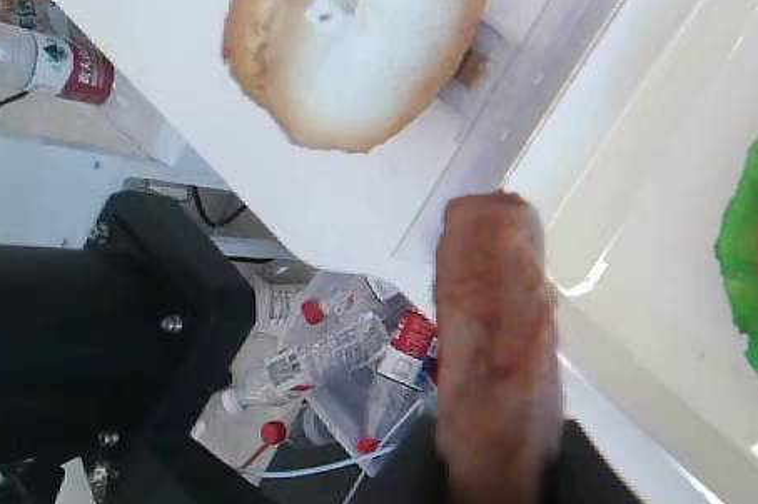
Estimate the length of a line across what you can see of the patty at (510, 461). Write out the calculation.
Physical size ≈ 1.3 cm
Edges: (445, 462), (551, 461)
Size in the image = √((551 - 445)² + (462 - 461)²) = 106 px
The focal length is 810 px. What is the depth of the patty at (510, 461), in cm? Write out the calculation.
Distance = focal length × physical size / size in the image = 810 × 1.3 / 106 = 9.9 cm
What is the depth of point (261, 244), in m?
1.416
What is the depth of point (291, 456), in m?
1.346
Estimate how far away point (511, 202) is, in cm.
11.5
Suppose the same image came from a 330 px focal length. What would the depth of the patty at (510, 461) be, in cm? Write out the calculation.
Distance = focal length × physical size / size in the image = 330 × 1.3 / 106 = 4.0 cm
